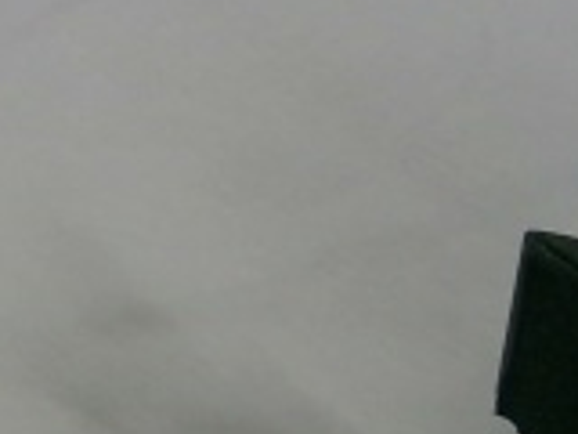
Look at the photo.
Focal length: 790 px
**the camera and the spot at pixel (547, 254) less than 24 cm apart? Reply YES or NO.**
YES

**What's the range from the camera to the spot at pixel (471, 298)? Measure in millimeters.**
~166 mm

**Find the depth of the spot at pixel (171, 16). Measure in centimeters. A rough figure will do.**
~20 cm

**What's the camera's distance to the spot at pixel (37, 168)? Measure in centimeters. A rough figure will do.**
~17 cm

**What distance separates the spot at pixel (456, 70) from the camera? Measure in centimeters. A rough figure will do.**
~20 cm

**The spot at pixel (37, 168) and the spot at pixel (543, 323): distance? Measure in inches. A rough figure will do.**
~5 in

